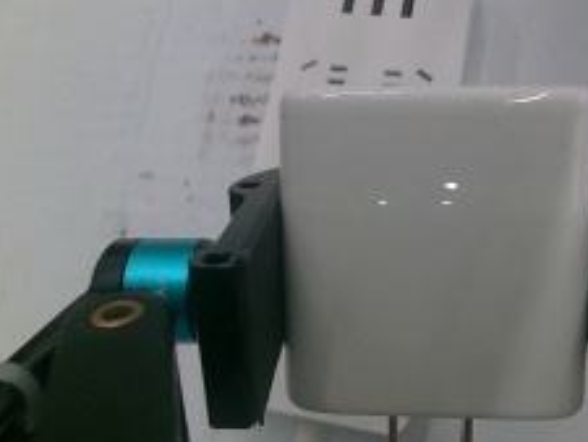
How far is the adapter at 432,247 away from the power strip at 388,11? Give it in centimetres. 19.8cm
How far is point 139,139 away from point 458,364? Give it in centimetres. 25.9cm
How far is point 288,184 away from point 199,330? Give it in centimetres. 2.6cm
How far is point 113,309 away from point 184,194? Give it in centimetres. 22.7cm
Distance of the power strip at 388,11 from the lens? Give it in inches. 10.0in
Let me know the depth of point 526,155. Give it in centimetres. 8.0cm
